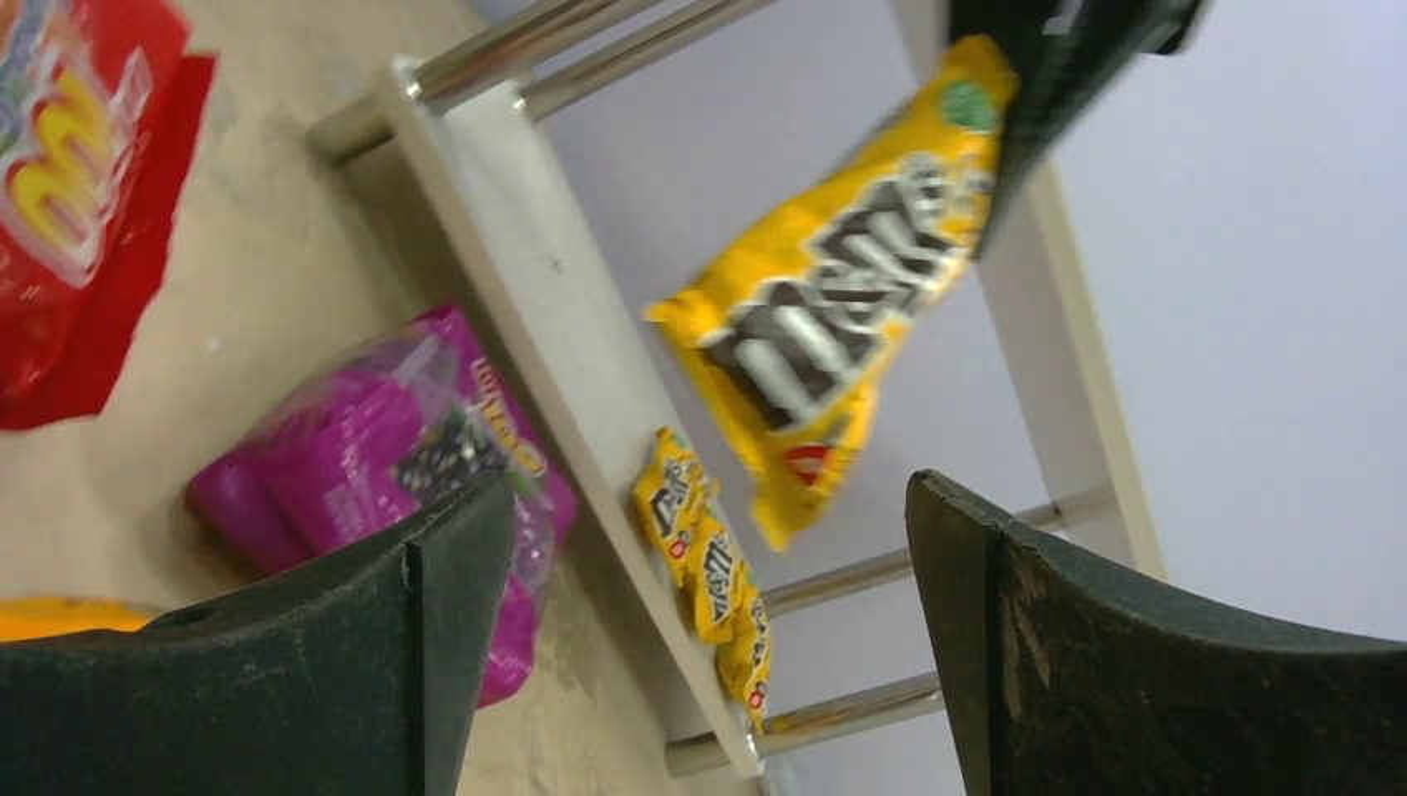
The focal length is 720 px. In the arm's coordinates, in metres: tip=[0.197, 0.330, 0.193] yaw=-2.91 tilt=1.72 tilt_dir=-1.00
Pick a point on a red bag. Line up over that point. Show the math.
Red bag: pixel (105, 90)
Spot straight below the gripper: (709, 483)
Gap right in the picture ≈ -0.124 m
Gap up in the picture ≈ 0.075 m
Picture right, in the arm's axes = (cos(yaw), sin(yaw)) = (cos(-2.91), sin(-2.91)) = (-0.973, -0.230)
Picture up, in the arm's axes = (-sin(yaw), cos(yaw)) = (0.230, -0.973)
Move = gap right × picture right + gap up × picture up = -0.124 × (-0.973, -0.230) + 0.075 × (0.230, -0.973) = (0.138, -0.044) m
New position = tip + move = (0.197, 0.330) + (0.138, -0.044) = (0.335, 0.286) m
Length of the move = √(0.138² + (-0.044)²) = 0.145 m
Already lined up (within 0.02 m)? 0.145 ≥ 0.02, so no
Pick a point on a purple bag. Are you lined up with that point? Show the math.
Purple bag: pixel (384, 435)
Spot straight below the gripper: (709, 483)
Gap right in the picture ≈ -0.003 m
Gap up in the picture ≈ 0.100 m
Picture right, in the arm's axes = (cos(yaw), sin(yaw)) = (cos(-2.91), sin(-2.91)) = (-0.973, -0.230)
Picture up, in the arm's axes = (-sin(yaw), cos(yaw)) = (0.230, -0.973)
Move = gap right × picture right + gap up × picture up = -0.003 × (-0.973, -0.230) + 0.100 × (0.230, -0.973) = (0.026, -0.097) m
New position = tip + move = (0.197, 0.330) + (0.026, -0.097) = (0.223, 0.233) m
Length of the move = √(0.026² + (-0.097)²) = 0.100 m
Lined up (within 0.02 m)? 0.100 ≥ 0.02, so no
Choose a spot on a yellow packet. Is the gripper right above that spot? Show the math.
Yellow packet: pixel (671, 488)
Spot straight below the gripper: (709, 483)
Gap right in the picture ≈ 0.164 m, after correcting for the viewing angle (in raw pixels, the point is left of the landing spot)
Gap up in the picture ≈ 0.261 m
Picture right, in the arm's axes = (cos(yaw), sin(yaw)) = (cos(-2.91), sin(-2.91)) = (-0.973, -0.230)
Picture up, in the arm's axes = (-sin(yaw), cos(yaw)) = (0.230, -0.973)
Move = gap right × picture right + gap up × picture up = 0.164 × (-0.973, -0.230) + 0.261 × (0.230, -0.973) = (-0.100, -0.292) m
New position = tip + move = (0.197, 0.330) + (-0.100, -0.292) = (0.097, 0.038) m
Length of the move = √((-0.100)² + (-0.292)²) = 0.309 m
Lined up (within 0.02 m)? 0.309 ≥ 0.02, so no
